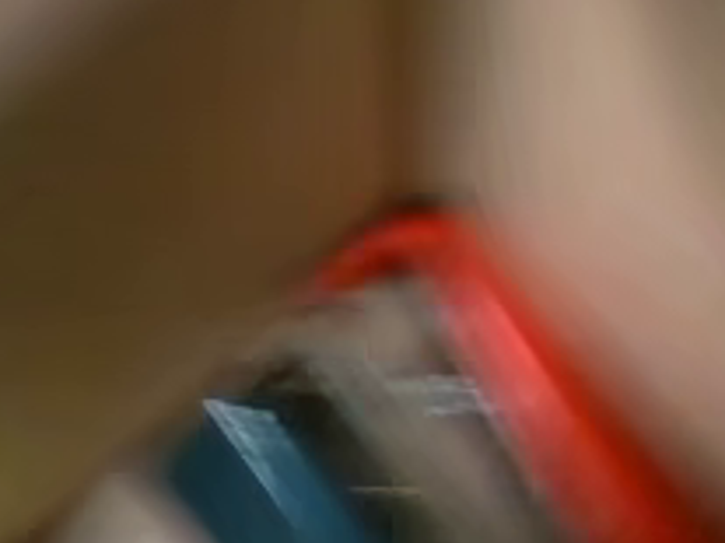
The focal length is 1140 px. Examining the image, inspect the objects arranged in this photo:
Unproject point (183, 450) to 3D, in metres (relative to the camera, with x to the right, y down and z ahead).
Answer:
(-0.020, 0.020, 0.127)

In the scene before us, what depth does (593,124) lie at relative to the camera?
0.131 meters

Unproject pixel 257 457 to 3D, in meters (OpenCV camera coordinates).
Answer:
(-0.012, 0.021, 0.126)

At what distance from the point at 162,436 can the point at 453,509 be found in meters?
0.034

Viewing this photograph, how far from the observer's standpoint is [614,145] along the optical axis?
131mm

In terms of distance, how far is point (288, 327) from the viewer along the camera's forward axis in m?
0.129

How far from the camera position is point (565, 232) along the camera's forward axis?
13.1 cm

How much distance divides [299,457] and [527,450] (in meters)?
0.025

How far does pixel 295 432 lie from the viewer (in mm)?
127

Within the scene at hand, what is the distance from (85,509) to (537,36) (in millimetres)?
74

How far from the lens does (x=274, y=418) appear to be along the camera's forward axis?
0.417ft

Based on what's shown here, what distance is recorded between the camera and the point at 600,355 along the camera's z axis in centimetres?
12.9

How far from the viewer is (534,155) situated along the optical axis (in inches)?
5.18

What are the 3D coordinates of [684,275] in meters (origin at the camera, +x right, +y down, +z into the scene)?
(0.035, 0.001, 0.129)

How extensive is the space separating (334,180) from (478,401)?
0.095 ft

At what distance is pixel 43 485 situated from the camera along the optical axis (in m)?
0.123

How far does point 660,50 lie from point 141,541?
0.079m
